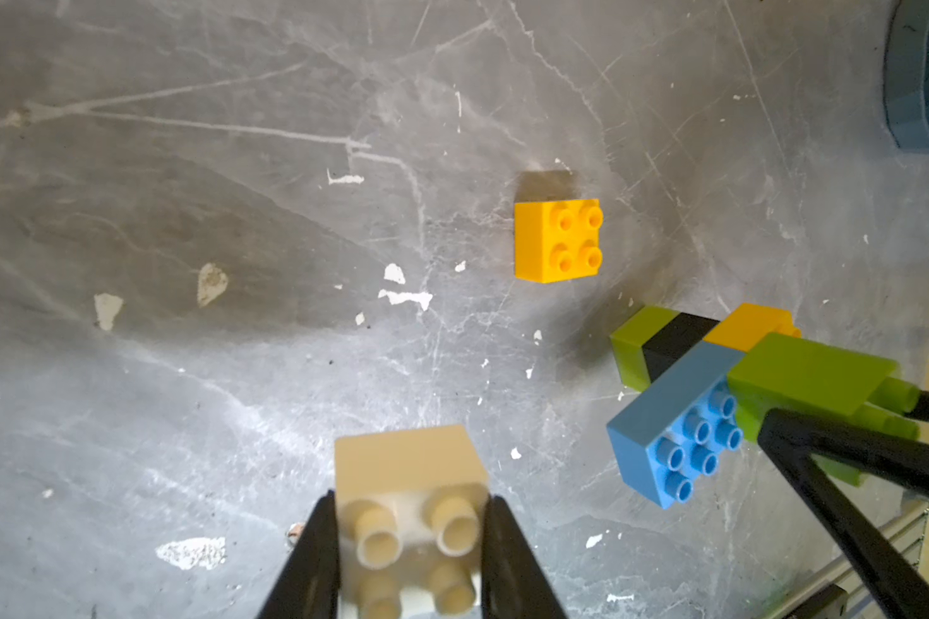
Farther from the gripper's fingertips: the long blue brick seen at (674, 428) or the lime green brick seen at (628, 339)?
lime green brick
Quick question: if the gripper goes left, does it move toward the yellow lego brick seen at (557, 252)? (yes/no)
no
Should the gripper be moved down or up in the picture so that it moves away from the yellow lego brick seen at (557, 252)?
down
